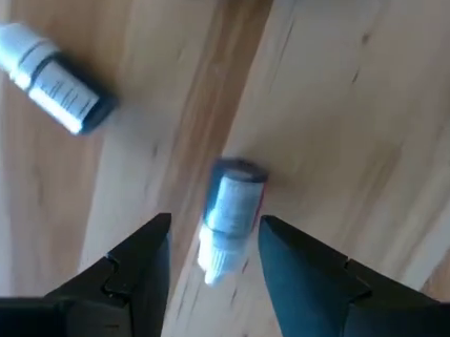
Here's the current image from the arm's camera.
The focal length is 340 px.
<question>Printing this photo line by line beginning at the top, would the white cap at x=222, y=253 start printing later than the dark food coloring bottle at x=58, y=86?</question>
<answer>Yes</answer>
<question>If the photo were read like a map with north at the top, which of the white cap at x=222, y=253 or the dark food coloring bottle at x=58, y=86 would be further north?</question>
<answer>The dark food coloring bottle</answer>
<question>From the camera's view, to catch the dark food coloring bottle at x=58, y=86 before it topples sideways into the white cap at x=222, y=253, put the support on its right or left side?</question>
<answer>Right</answer>
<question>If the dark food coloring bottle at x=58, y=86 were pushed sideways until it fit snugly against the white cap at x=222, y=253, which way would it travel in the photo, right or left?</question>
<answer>Right</answer>
